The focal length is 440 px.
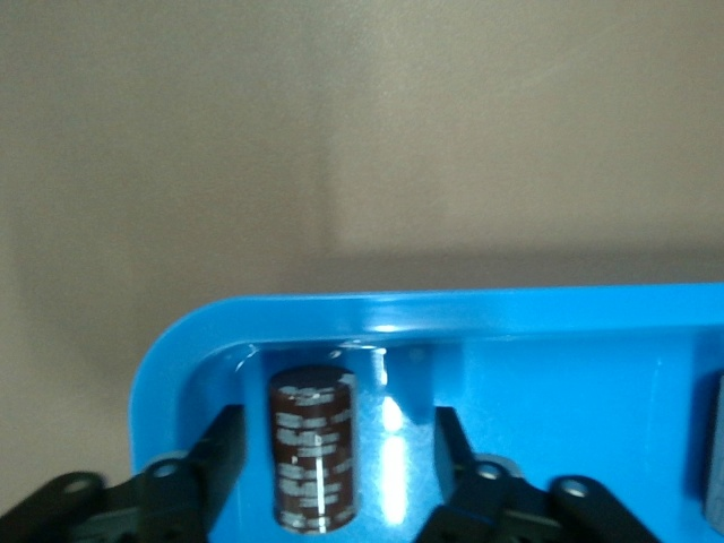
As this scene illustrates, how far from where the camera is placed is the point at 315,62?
0.15m

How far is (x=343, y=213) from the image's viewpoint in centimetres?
15.4

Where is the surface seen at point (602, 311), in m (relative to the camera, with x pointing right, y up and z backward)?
(0.073, -0.011, -0.134)

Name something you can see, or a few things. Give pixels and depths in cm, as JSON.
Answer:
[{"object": "electrolytic capacitor", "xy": [313, 449], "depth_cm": 12.9}]

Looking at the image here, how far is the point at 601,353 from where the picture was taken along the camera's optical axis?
0.17 metres

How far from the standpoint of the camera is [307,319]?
0.12 metres

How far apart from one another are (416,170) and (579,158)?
62mm

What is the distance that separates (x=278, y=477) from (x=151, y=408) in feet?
0.14

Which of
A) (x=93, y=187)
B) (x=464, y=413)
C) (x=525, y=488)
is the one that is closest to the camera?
(x=525, y=488)

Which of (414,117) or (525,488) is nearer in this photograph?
(525,488)

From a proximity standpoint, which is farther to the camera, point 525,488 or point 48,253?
point 48,253

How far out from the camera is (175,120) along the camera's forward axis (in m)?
0.14

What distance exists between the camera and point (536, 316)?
5.14 inches

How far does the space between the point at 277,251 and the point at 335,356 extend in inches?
1.66

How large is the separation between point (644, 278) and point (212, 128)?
0.17 m

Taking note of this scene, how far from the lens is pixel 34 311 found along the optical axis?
145 mm

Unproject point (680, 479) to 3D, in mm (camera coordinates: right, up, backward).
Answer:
(130, -84, -180)

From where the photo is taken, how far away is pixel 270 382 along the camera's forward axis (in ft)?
0.44
